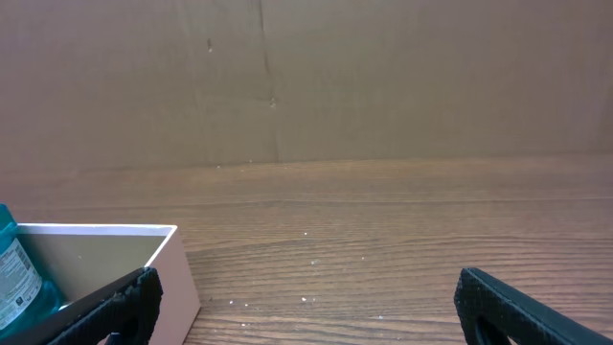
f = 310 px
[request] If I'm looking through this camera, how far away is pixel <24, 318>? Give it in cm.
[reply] ~27.8 cm
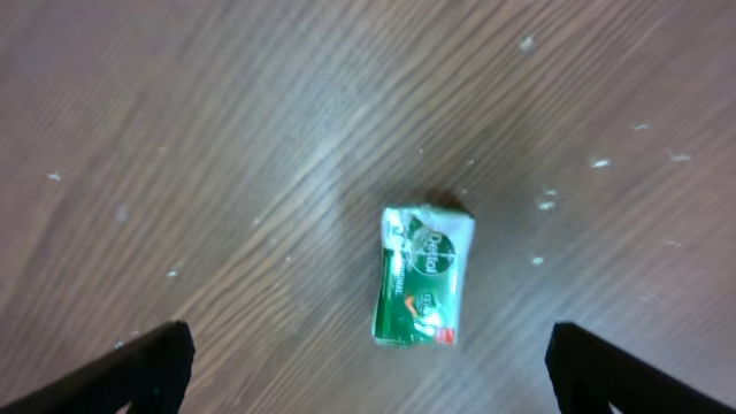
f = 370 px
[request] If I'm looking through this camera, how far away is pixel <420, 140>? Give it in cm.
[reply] ~24.8 cm
